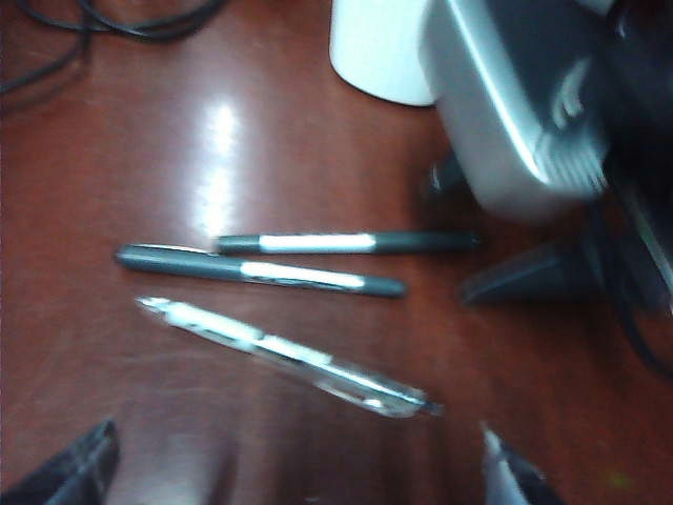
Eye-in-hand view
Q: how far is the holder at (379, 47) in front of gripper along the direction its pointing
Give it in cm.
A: 23.4 cm
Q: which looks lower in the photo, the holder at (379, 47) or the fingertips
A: the fingertips
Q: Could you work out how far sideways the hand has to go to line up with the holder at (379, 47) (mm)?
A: 26 mm to the right
